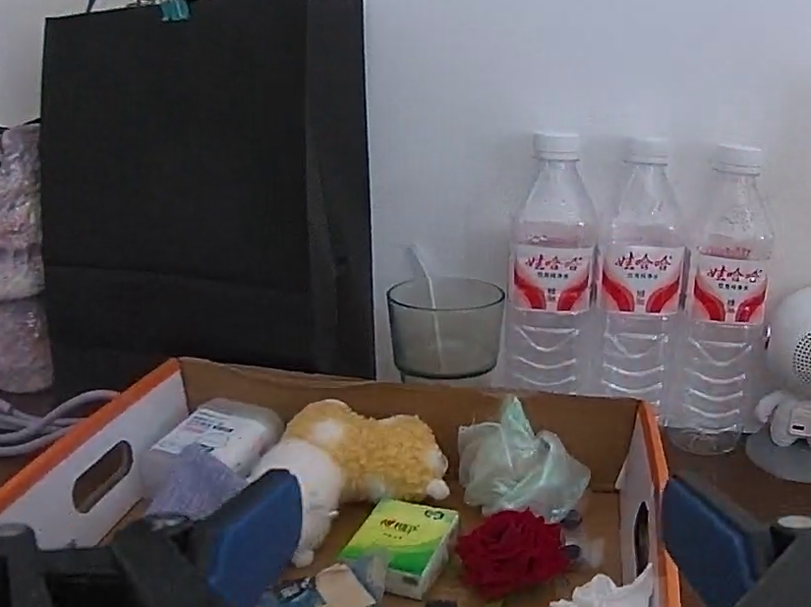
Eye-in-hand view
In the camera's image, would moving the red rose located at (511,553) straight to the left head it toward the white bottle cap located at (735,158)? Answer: no
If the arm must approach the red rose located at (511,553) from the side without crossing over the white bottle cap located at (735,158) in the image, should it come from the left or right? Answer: left
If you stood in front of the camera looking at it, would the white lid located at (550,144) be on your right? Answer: no
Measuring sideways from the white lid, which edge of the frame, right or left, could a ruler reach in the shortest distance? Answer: right
